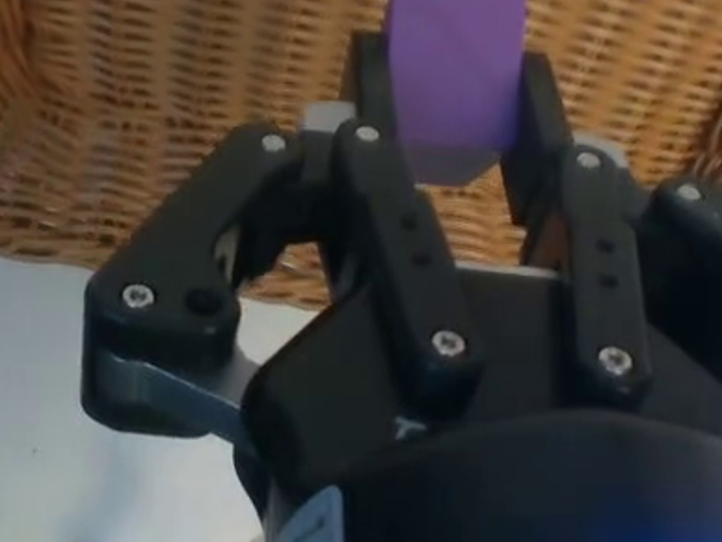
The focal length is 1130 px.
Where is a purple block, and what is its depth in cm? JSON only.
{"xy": [467, 79], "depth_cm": 22.1}
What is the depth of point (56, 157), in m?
0.384
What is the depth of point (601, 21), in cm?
37.1
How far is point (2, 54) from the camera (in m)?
0.369
